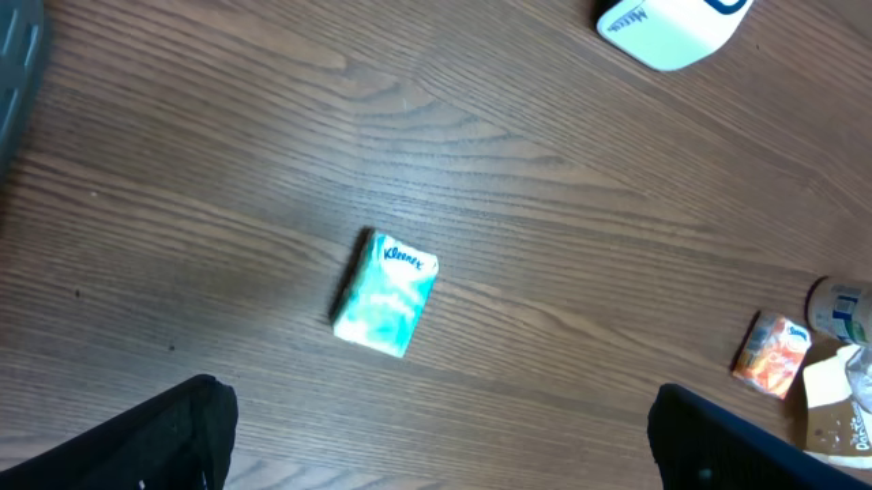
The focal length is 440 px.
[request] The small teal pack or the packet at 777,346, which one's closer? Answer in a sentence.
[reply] Of the packet at 777,346 and the small teal pack, nearest the camera position is the small teal pack.
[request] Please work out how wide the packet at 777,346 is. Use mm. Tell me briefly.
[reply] Measured across, the packet at 777,346 comes to 55 millimetres.
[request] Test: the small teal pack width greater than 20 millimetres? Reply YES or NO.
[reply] YES.
